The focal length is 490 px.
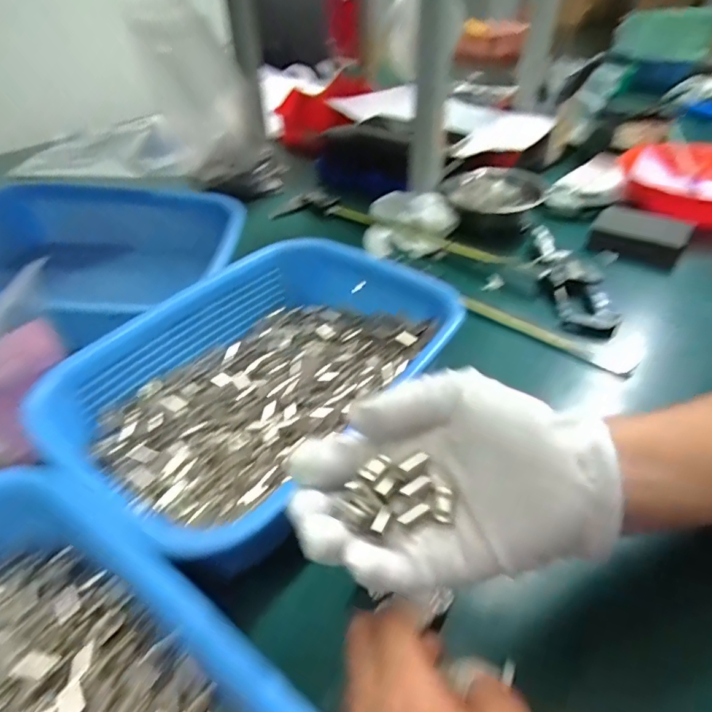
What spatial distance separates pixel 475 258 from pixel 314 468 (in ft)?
1.38

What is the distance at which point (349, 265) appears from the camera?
0.46 meters

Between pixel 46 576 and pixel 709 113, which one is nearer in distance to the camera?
pixel 46 576

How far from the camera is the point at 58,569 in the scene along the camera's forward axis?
10.30 inches

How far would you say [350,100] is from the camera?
0.92m

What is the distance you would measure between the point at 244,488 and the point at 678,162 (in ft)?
2.62

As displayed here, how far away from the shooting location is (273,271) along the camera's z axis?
1.553 feet

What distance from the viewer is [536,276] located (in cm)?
53.4

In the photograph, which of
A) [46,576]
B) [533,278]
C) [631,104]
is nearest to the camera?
[46,576]

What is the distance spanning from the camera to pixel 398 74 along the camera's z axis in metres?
0.94

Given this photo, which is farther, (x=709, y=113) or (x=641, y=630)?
(x=709, y=113)

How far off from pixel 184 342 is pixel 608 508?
344 mm

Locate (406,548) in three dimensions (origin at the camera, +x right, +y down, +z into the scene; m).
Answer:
(0.022, 0.084, 0.213)

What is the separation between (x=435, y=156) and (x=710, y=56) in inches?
57.84

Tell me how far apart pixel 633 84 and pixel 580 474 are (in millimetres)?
1664

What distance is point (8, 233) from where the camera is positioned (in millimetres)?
513

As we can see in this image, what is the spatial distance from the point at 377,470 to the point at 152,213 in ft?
1.55

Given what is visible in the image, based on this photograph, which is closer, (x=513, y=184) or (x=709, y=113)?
(x=513, y=184)

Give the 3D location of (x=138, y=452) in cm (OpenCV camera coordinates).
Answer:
(-14.2, 6.3, 31.9)

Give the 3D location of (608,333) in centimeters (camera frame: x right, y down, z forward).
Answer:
(24.4, -2.2, 47.2)

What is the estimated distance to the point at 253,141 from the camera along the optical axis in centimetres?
78.3

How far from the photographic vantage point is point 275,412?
369 mm

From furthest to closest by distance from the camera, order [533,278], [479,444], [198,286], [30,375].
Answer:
[533,278]
[198,286]
[30,375]
[479,444]
